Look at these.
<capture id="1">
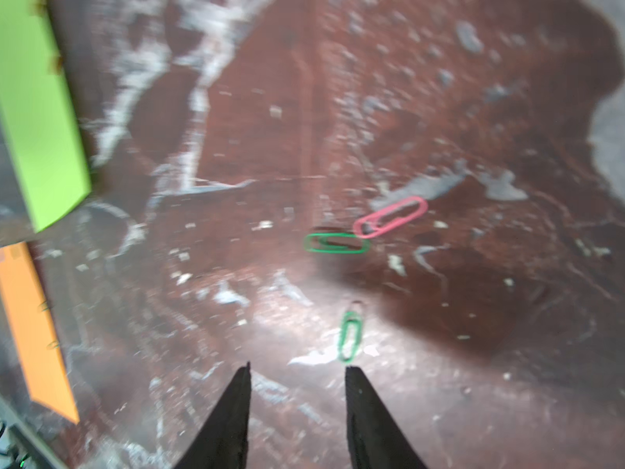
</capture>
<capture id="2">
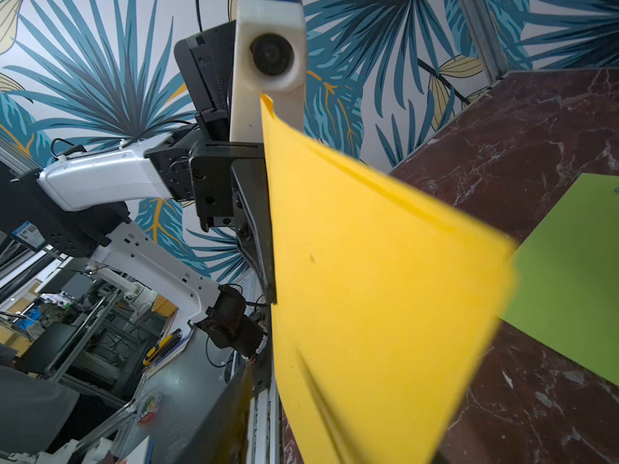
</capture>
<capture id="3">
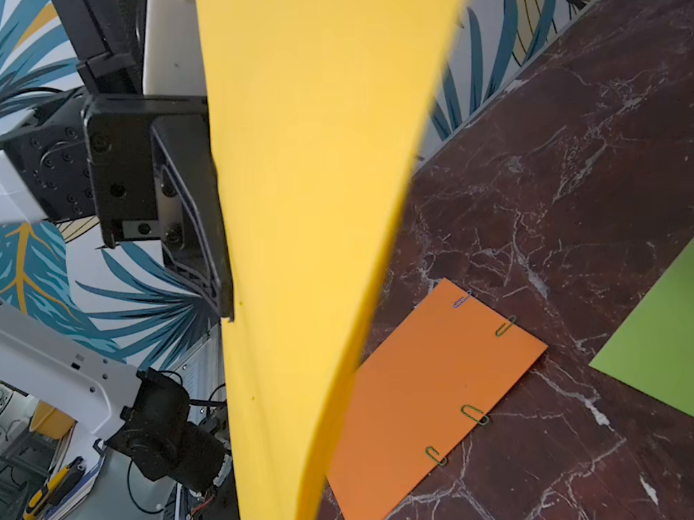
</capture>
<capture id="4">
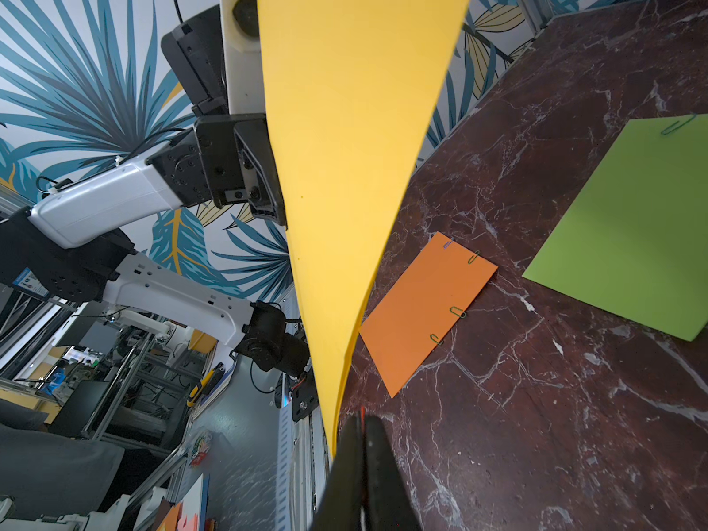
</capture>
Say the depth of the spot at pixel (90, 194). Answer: Approx. 0.324 metres.
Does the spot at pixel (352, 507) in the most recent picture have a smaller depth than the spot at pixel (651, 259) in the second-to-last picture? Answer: Yes.
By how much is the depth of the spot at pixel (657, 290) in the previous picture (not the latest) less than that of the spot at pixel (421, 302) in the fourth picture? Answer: 0.087 metres.
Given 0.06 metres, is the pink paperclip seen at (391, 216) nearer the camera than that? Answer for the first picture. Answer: No.
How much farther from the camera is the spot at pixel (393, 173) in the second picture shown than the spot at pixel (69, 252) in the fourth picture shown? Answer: 0.278 metres.
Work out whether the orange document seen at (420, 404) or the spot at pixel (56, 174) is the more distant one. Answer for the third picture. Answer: The orange document seen at (420, 404).
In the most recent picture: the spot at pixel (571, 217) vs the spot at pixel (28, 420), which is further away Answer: The spot at pixel (28, 420).
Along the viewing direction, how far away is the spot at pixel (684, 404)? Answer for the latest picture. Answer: Approx. 0.204 metres.
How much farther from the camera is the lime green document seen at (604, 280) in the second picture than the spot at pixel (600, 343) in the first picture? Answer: 0.172 metres.
